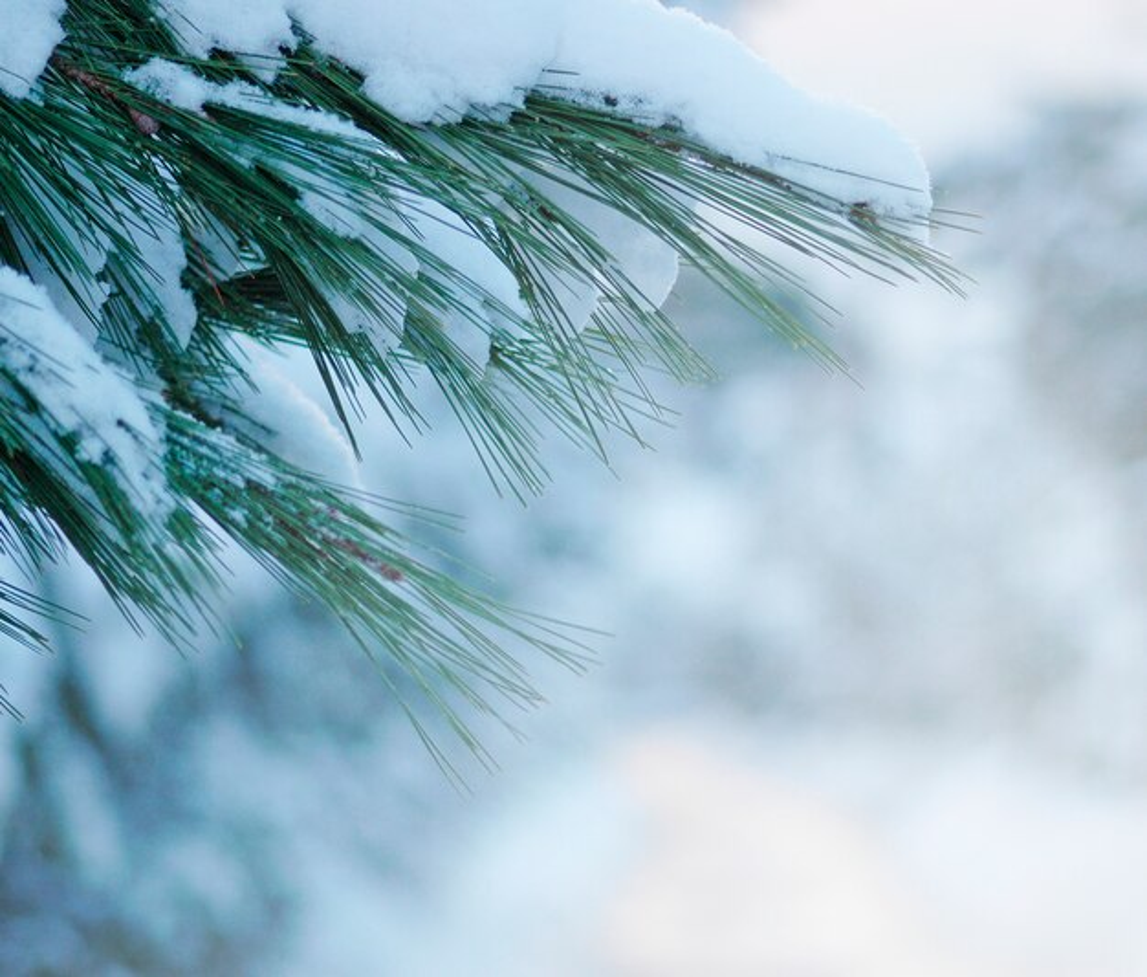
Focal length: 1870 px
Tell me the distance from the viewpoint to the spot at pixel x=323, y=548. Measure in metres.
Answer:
approx. 0.554 metres
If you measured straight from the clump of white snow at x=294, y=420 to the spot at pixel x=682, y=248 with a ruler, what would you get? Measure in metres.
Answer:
approx. 0.143 metres
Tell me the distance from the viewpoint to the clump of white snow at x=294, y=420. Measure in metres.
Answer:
approx. 0.627 metres
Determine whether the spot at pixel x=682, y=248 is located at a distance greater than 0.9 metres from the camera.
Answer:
no
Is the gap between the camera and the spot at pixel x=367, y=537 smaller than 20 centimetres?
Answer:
no
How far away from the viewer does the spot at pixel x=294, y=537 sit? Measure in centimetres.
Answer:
approx. 54.7 centimetres
